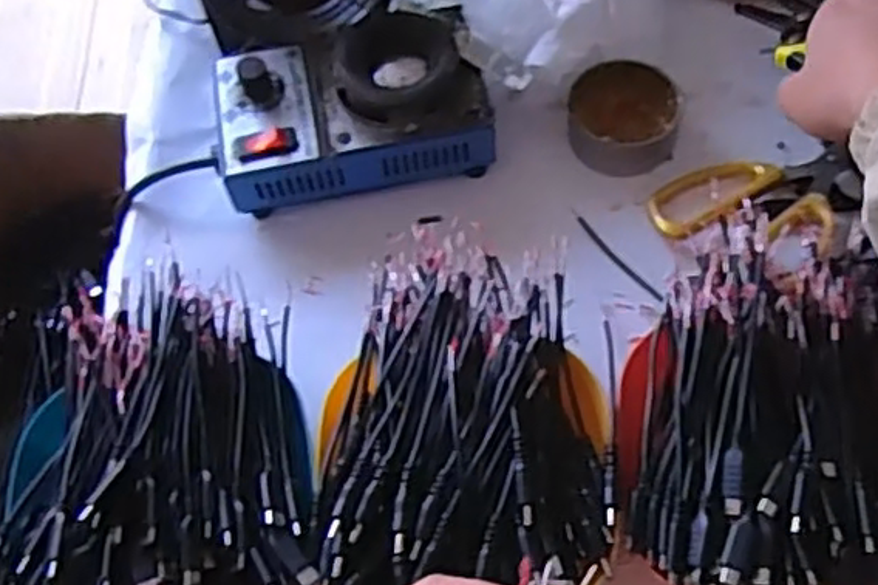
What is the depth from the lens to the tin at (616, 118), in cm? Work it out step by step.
Opposite edges: (622, 60), (622, 177)
Actual size parallel to the image plane: about 6.7 cm
Size in the image = 177 - 60 = 117 px
Focal length: about 940 px
Depth = focal length * actual size / size in the image = 940 * 6.7 / 117 = 53.8 cm
